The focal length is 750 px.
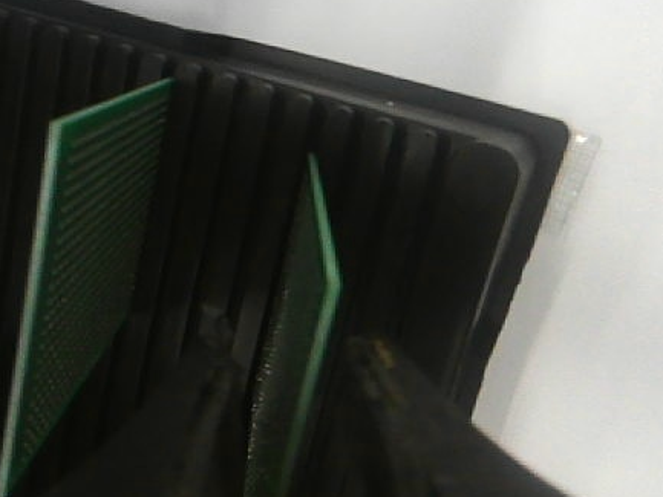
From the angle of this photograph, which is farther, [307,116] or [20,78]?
[20,78]

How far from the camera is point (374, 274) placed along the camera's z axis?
163 millimetres

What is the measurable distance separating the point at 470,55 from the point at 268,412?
101mm

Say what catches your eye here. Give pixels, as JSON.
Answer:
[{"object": "standing board", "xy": [305, 295]}]

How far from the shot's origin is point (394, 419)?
9.5 centimetres

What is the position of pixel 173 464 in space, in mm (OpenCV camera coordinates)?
(-17, 23, 81)

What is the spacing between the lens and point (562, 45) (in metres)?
0.18

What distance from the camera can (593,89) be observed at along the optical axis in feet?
0.58

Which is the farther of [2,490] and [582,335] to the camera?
[582,335]

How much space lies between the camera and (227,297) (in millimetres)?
175

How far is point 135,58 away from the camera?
17.3 cm

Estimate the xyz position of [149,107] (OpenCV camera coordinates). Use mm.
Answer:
(-38, -29, 153)

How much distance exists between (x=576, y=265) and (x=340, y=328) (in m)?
0.06

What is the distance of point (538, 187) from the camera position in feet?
0.59

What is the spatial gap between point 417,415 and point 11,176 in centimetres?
13.8

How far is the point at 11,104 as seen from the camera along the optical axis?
0.608ft

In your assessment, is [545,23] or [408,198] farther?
[545,23]

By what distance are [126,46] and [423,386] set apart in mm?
112
